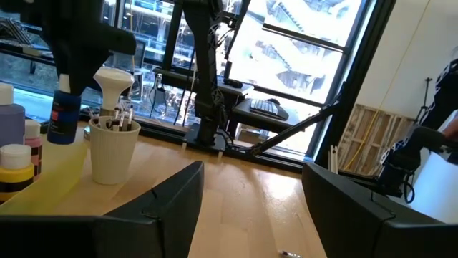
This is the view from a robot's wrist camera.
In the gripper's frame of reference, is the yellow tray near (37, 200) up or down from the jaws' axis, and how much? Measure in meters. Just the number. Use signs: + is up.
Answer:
-0.125
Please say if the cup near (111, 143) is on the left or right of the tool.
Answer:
left
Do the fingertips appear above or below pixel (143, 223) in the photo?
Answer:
above
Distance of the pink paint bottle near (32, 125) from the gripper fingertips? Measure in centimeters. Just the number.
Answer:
37.7
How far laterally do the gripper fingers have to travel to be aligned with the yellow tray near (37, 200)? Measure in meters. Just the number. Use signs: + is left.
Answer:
0.255
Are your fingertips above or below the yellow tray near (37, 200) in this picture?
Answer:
above
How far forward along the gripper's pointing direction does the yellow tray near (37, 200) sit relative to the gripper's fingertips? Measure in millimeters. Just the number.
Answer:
144
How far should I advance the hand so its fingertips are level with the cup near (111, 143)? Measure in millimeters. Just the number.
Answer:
256
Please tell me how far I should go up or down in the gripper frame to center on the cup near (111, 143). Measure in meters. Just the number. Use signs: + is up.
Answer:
-0.095
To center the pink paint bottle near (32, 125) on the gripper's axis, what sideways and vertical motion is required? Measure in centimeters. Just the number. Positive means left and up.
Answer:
[30.1, -5.0]
